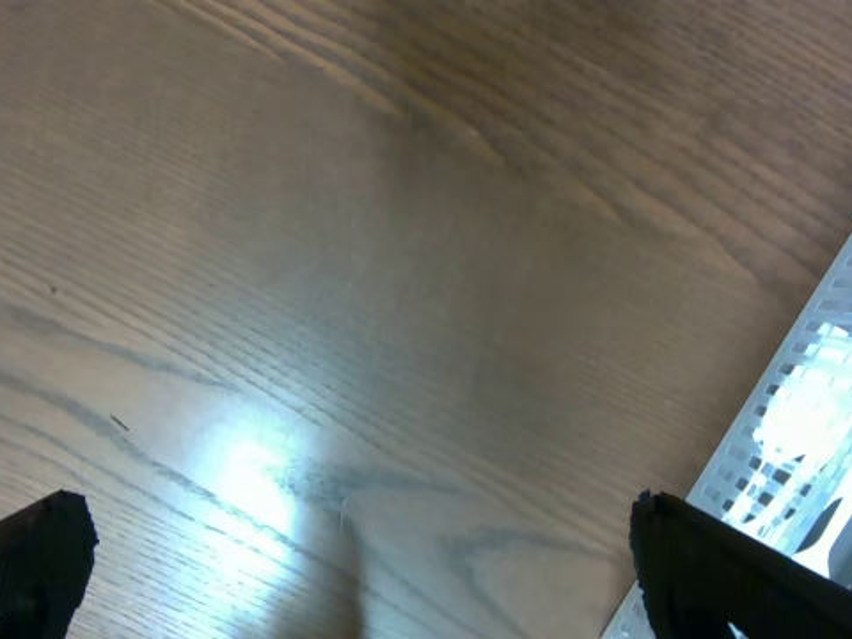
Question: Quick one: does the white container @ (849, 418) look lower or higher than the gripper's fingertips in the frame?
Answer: higher

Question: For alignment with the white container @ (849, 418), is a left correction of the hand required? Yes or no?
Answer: no

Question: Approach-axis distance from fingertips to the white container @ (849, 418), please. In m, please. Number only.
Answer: 0.193

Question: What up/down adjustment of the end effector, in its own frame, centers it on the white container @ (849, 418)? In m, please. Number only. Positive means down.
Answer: 0.118

